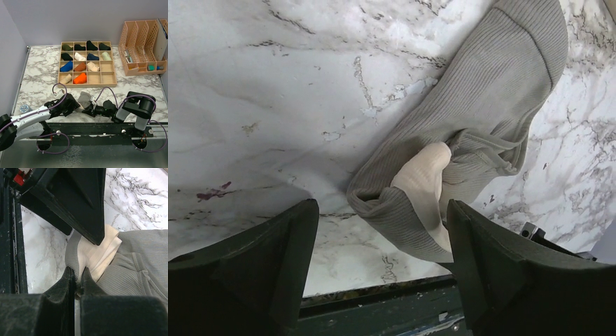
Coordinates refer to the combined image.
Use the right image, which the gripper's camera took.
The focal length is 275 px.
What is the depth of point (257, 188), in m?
0.131
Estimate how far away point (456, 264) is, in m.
0.131
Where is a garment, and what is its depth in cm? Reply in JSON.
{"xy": [486, 119], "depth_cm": 17.9}
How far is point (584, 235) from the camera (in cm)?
52.2
